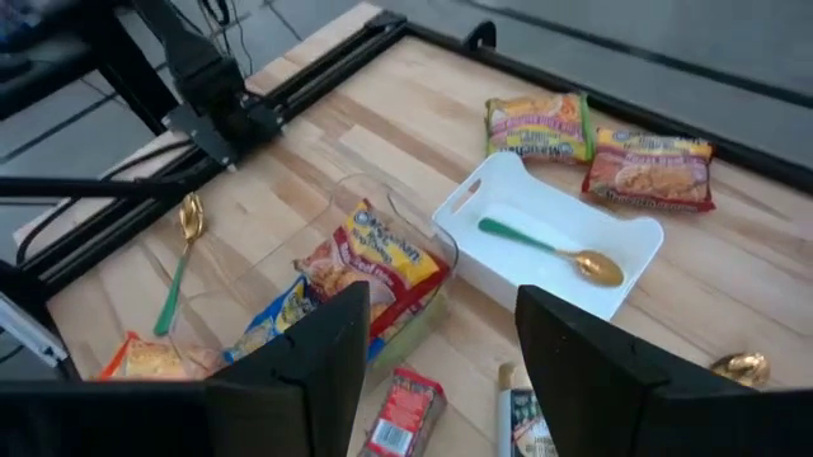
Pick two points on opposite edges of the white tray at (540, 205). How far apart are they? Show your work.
Real span ~ 14.4 cm
Opposite edges: (510, 309), (564, 193)
Apparent span = sqrt((564 - 510)**2 + (309 - 193)**2) = 128 px
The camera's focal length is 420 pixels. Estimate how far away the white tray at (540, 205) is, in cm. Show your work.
Distance = focal length * real span / apparent span = 420 * 14.4 / 128 = 47.2 cm
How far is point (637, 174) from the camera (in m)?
0.475
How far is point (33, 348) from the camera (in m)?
0.497
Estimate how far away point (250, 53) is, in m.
2.515
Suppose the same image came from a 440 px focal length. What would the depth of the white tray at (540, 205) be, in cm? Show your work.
Distance = focal length * real span / apparent span = 440 * 14.4 / 128 = 49.5 cm
